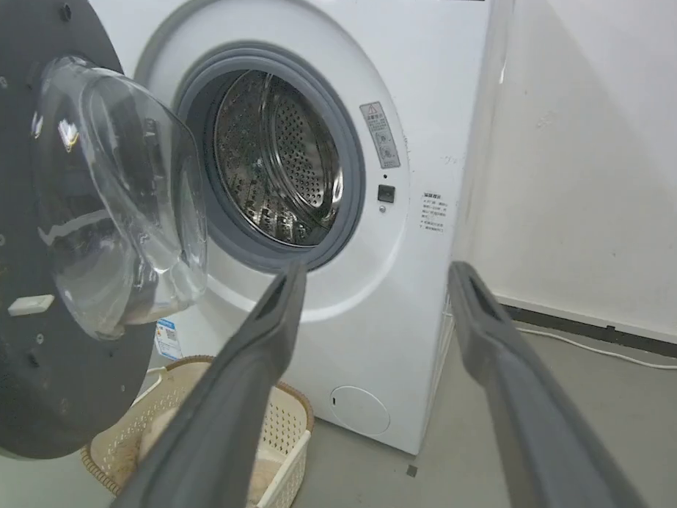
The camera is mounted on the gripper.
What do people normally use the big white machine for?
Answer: Washing clothes
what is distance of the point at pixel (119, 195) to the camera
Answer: 13.2 inches.
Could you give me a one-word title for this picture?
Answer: Laundry
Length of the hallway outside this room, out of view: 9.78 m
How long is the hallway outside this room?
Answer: 9.78 m
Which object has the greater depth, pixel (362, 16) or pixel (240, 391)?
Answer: Pixel (362, 16).
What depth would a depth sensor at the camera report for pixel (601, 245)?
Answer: 32.4 inches.
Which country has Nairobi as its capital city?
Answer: Kenya
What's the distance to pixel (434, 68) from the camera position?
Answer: 14.4 inches.
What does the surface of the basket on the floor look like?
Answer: It is cream-coloured with lots of small holes in its sides and a brown rim.
